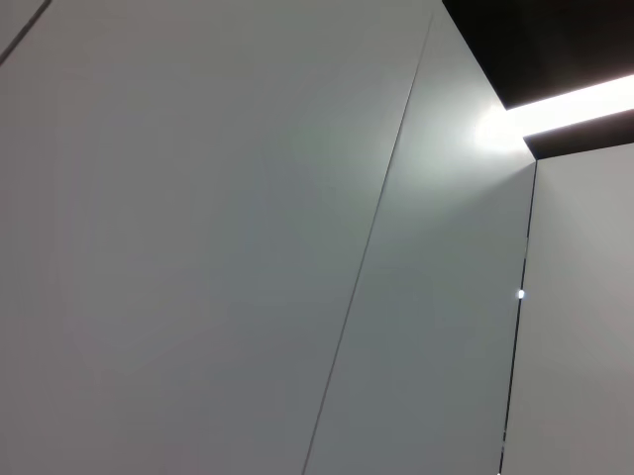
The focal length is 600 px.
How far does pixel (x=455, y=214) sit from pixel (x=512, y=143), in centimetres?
27.1

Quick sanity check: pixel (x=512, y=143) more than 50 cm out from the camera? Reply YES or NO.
YES.

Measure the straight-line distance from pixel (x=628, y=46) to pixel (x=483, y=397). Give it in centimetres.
168.3

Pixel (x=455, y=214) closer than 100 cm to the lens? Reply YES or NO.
YES.

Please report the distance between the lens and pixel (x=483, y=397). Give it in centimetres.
82.2

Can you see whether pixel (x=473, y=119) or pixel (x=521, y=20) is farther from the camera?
pixel (x=521, y=20)

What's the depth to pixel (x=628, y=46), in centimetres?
201.6

